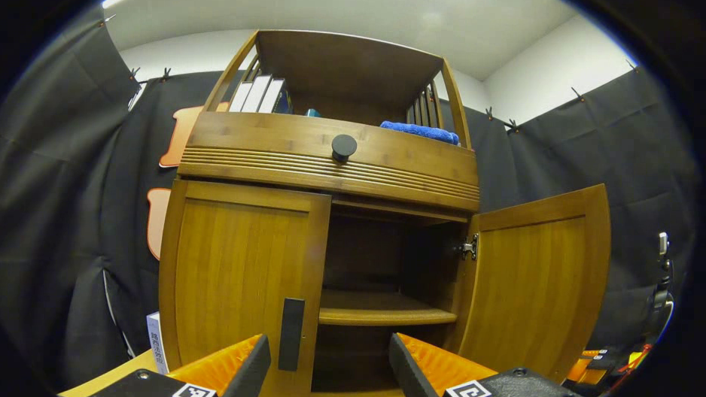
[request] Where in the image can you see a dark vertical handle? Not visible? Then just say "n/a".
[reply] x=291, y=334
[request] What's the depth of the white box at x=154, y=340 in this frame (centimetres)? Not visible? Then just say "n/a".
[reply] 32.0 centimetres
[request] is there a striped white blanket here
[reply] no
